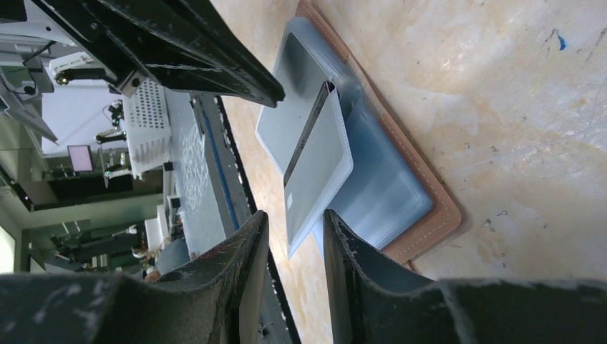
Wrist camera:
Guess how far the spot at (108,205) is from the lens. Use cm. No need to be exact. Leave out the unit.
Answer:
496
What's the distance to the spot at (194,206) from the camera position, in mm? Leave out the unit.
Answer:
646
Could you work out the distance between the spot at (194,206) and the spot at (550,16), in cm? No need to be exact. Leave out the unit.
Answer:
64
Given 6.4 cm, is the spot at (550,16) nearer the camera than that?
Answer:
Nope.
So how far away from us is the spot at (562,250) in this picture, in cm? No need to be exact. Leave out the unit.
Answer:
9
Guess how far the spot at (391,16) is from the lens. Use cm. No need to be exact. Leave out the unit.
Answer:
14
